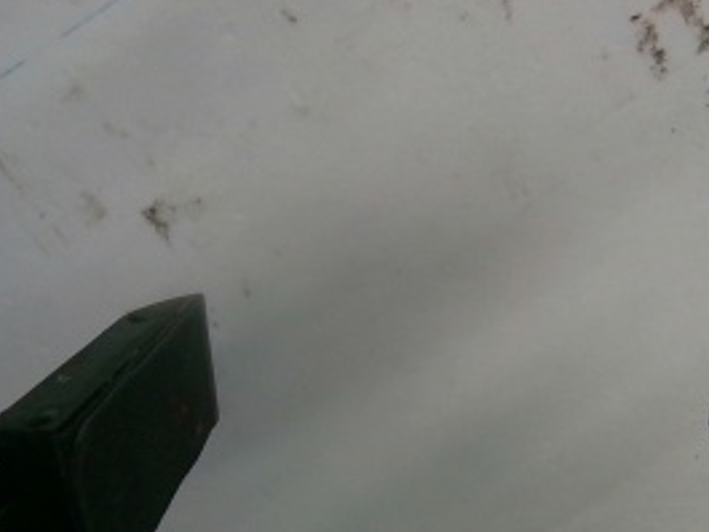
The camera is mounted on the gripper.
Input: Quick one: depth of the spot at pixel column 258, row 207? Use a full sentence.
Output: In this image, the depth of the spot at pixel column 258, row 207 is roughly 14.4 centimetres.
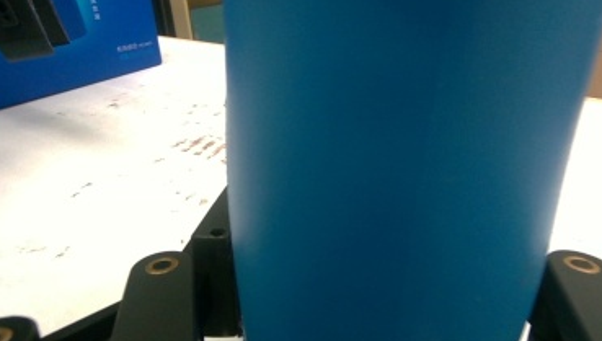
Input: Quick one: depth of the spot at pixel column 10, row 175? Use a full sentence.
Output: In this image, the depth of the spot at pixel column 10, row 175 is roughly 26.5 centimetres.
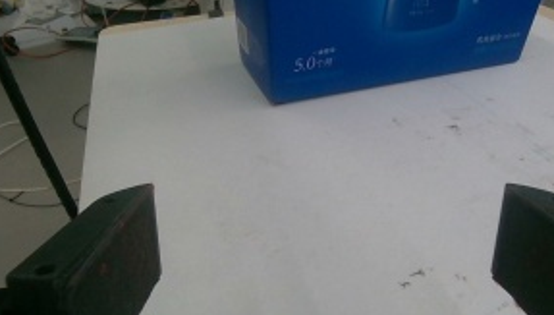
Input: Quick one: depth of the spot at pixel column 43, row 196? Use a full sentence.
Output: In this image, the depth of the spot at pixel column 43, row 196 is roughly 144.8 centimetres.
